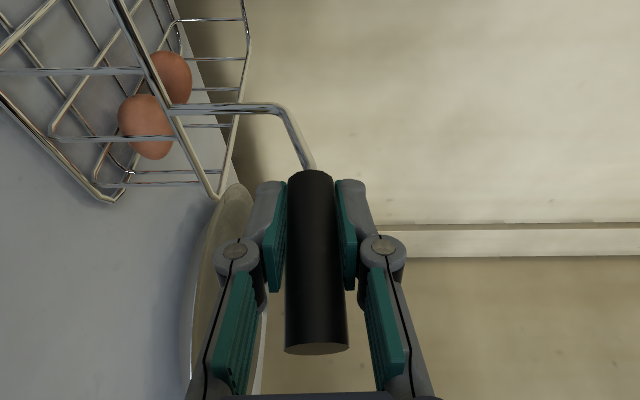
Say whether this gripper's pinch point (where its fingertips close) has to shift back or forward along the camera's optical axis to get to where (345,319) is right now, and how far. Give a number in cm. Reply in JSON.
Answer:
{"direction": "back", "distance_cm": 3.0}

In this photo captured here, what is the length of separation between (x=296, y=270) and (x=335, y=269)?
0.046ft

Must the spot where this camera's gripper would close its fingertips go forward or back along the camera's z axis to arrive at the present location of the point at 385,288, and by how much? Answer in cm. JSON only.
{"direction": "back", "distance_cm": 4.7}

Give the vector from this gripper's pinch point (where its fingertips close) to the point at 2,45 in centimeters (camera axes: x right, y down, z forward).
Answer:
(-16.5, -9.1, 3.2)

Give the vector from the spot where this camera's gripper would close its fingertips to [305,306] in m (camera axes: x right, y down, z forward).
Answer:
(-0.001, 0.025, -0.034)

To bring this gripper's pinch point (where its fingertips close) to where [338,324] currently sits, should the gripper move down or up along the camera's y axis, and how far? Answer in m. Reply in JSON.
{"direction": "down", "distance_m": 0.031}

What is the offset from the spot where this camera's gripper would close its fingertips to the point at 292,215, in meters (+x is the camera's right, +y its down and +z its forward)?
(-0.007, -0.003, -0.010)

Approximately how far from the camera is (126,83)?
0.945 ft

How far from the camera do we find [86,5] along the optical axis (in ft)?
0.787

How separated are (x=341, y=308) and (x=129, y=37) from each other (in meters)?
0.146

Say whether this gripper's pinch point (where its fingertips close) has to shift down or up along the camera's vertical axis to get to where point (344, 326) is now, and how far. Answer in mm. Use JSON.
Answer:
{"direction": "down", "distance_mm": 32}

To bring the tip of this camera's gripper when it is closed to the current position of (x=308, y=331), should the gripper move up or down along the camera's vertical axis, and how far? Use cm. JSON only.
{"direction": "down", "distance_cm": 3.2}

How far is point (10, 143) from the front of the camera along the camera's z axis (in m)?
0.180

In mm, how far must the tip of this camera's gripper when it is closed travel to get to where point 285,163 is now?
731

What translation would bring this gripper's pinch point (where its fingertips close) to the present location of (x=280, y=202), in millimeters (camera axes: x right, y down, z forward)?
(-12, -8, -9)

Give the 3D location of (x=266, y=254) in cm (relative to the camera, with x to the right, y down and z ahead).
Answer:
(-1.8, 1.9, 10.7)

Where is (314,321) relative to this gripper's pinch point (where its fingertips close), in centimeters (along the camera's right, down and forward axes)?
(0.2, 2.9, -3.7)

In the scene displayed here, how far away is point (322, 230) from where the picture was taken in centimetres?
11.9

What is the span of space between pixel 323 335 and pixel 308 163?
0.255 feet

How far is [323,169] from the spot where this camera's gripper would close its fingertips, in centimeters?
74.5
